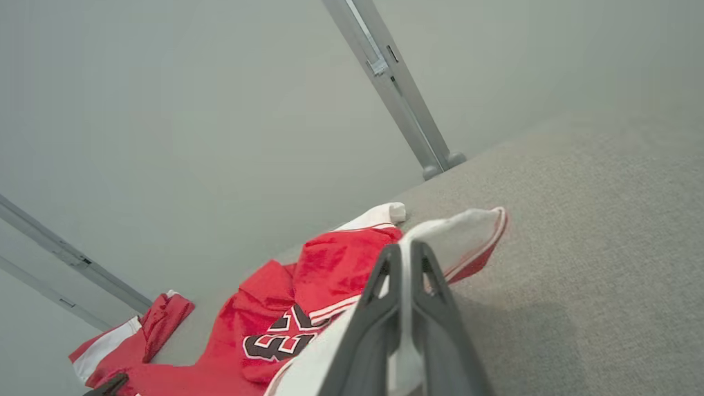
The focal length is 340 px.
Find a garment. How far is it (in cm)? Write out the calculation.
Position in the image: (125, 347)
Endpoints: (78, 376), (193, 304)
Size in pixels = √((193 − 78)² + (376 − 304)²) = 136 px
True size ≈ 21.2 cm
Depth = focal length × true size / size in pixels = 340 × 21.2 / 136 = 53.0 cm
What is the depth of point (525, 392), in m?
0.208
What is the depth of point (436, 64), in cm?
67.9
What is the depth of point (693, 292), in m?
0.198
